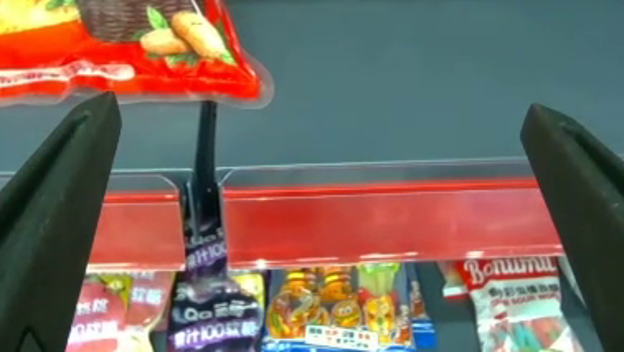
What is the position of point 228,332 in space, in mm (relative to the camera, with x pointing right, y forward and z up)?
(-94, 599, -173)

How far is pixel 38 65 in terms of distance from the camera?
0.260 m

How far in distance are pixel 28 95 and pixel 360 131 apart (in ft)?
0.562

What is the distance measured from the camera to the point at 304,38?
0.308 m

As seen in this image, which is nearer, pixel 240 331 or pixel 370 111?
pixel 370 111

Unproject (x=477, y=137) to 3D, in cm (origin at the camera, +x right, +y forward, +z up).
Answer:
(8.0, 26.5, 1.9)

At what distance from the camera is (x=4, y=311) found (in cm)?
7.1

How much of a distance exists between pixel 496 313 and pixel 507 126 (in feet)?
1.308

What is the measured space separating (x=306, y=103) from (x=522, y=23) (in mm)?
148

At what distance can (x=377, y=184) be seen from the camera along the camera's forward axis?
0.242m

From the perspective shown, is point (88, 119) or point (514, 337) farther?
point (514, 337)

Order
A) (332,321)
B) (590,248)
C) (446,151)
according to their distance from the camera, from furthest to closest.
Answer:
(332,321)
(446,151)
(590,248)

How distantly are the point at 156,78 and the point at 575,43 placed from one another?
23.9 cm

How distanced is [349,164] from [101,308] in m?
0.468

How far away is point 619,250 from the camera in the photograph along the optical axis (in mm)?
93

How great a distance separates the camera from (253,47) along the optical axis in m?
0.301

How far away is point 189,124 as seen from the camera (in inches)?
10.26

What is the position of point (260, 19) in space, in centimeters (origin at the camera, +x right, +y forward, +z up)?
(-3.2, 31.8, 9.5)

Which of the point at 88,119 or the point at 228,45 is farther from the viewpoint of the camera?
the point at 228,45

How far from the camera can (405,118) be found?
0.271m

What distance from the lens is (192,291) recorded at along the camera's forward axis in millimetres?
634

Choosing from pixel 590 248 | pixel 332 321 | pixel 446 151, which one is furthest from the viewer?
pixel 332 321

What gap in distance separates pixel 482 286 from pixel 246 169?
0.463 metres
